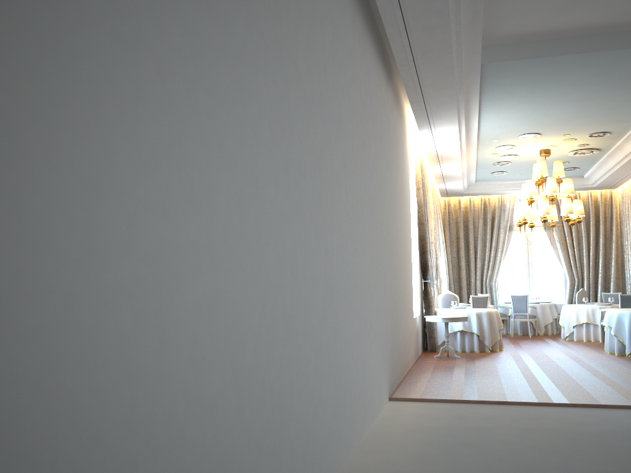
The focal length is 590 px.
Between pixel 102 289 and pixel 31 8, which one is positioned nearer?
pixel 31 8

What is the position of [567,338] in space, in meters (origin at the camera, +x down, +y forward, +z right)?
(2.45, 14.13, 6.05)

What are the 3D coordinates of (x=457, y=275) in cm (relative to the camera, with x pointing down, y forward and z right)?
(119, 1807, 435)

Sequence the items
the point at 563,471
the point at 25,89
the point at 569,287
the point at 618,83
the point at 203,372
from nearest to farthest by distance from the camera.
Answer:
1. the point at 25,89
2. the point at 203,372
3. the point at 563,471
4. the point at 618,83
5. the point at 569,287

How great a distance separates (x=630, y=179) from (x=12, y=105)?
16.7 meters

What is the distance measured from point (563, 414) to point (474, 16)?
173 inches

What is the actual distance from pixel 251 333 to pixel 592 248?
16403mm

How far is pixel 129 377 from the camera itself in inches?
69.9

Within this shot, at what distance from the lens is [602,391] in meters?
7.30

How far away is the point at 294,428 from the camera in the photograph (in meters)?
3.36

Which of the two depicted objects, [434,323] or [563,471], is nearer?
[563,471]

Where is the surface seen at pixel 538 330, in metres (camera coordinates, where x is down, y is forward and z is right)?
(2.50, 15.62, 5.91)

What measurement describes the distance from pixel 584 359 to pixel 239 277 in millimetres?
9516

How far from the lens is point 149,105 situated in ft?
6.34

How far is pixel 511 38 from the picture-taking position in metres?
7.71

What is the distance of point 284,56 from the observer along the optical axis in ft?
11.2

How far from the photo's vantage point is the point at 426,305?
12.2 metres

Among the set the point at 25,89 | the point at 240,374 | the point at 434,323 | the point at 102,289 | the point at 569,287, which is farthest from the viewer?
the point at 569,287

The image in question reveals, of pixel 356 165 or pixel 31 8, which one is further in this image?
pixel 356 165

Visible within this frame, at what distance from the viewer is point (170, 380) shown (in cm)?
201

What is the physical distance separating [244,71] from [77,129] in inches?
52.7

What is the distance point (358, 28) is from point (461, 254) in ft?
42.1

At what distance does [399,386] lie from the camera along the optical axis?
25.7ft
